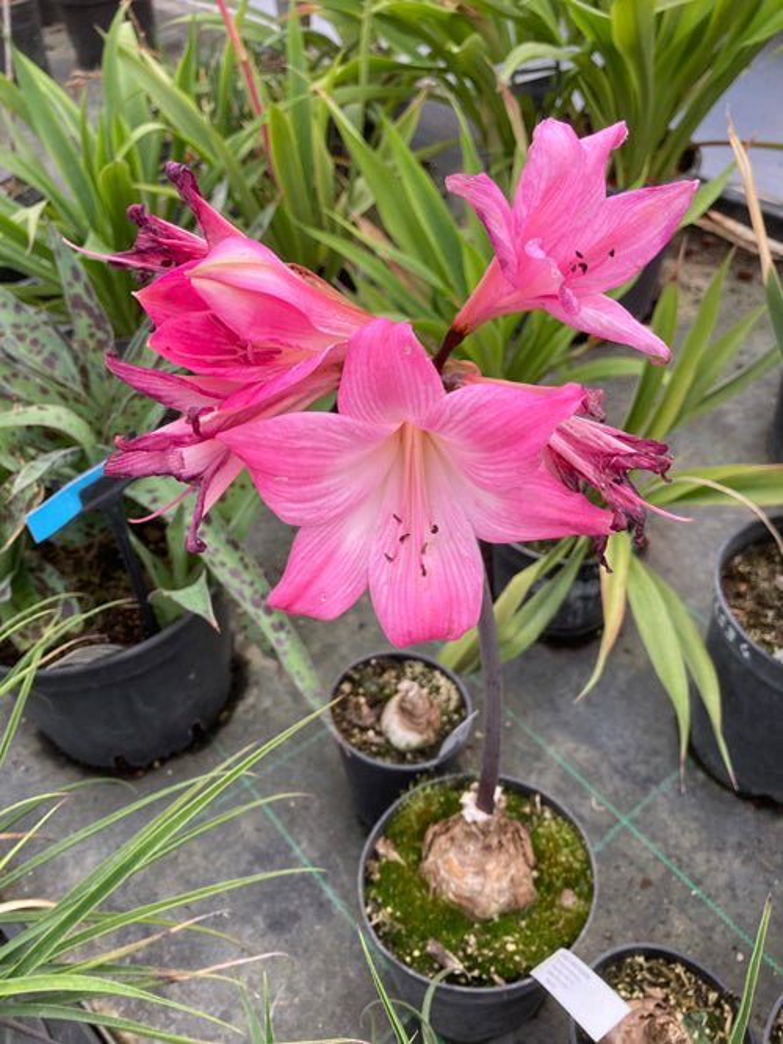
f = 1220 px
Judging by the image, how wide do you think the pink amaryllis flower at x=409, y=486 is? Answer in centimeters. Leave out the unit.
10.7
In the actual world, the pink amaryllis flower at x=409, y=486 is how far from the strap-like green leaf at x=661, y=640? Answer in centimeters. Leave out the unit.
28.1
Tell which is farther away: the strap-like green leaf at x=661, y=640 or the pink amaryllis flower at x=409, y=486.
strap-like green leaf
